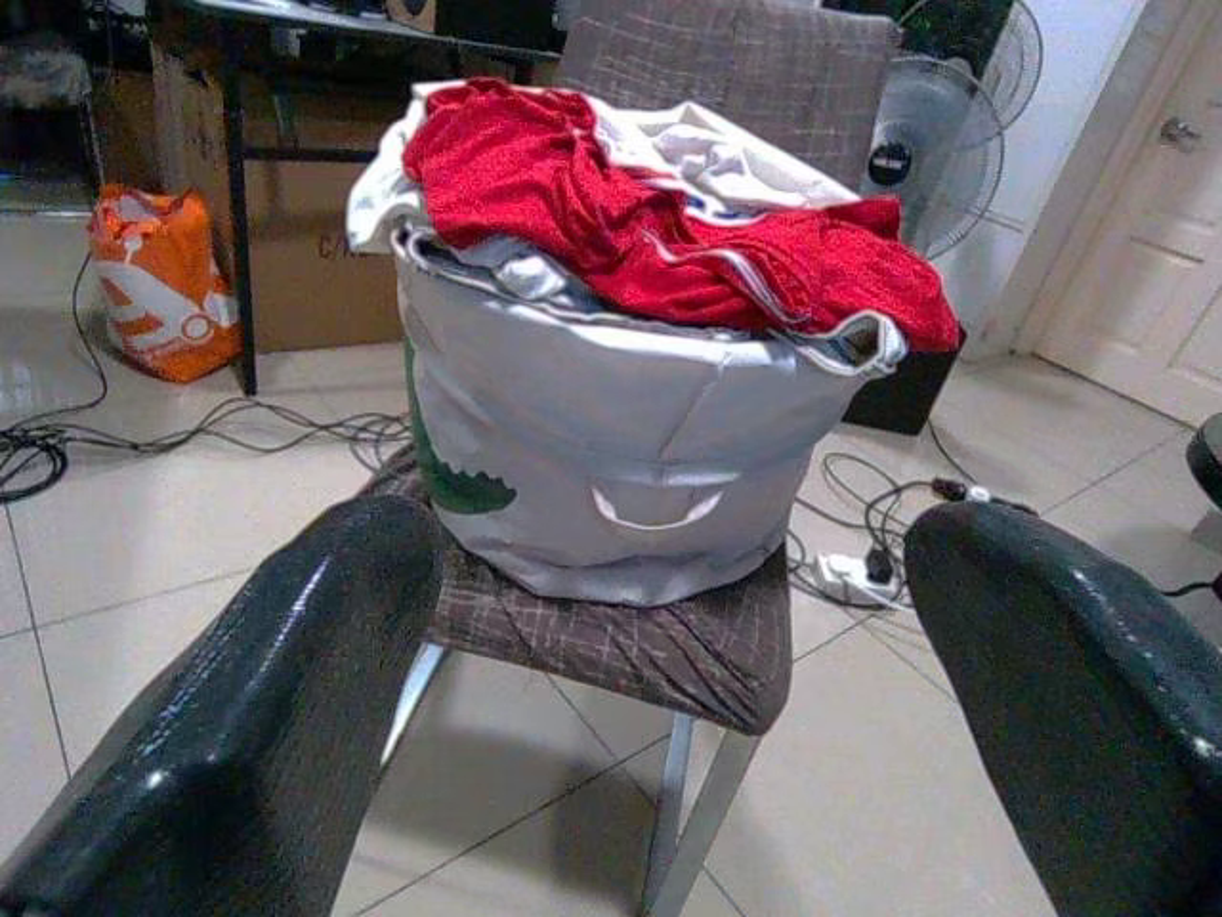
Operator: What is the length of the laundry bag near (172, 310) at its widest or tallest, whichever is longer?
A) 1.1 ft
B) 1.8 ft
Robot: A) 1.1 ft
